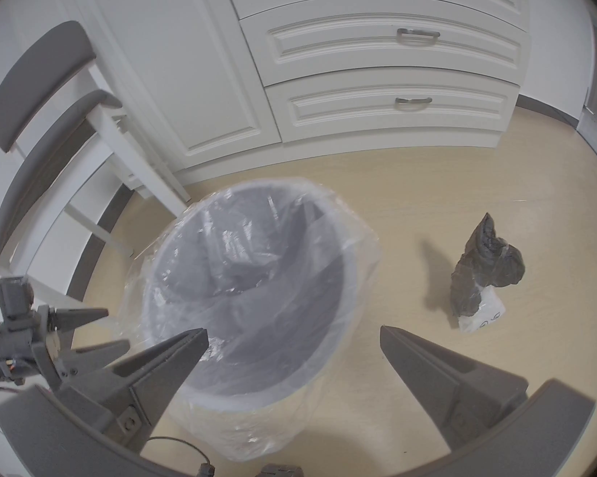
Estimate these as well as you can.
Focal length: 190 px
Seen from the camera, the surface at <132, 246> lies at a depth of 61 cm.
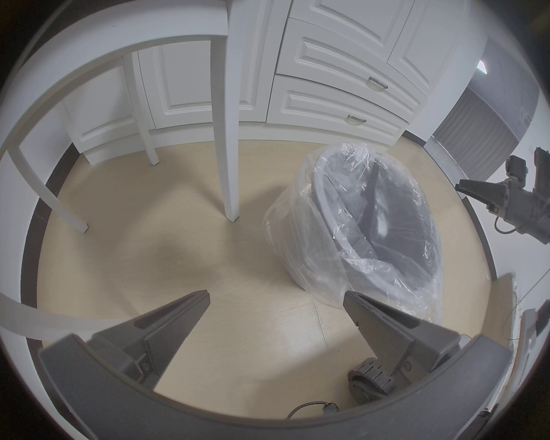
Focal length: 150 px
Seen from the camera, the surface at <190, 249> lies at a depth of 31 cm.
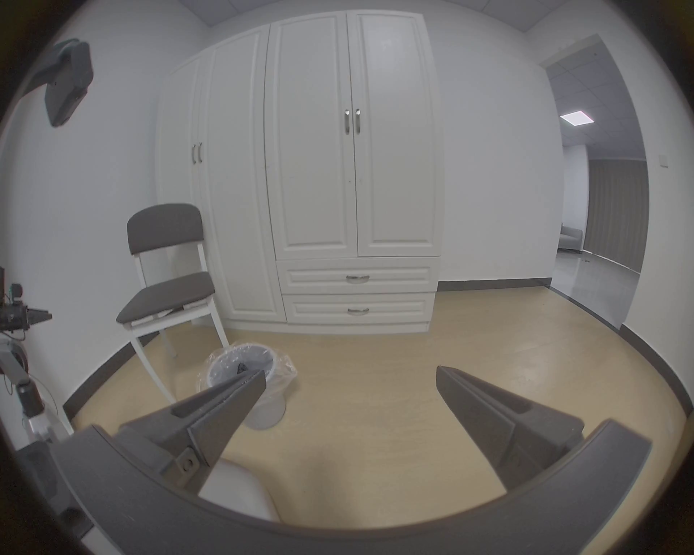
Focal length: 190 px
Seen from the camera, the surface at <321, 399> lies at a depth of 65 cm.
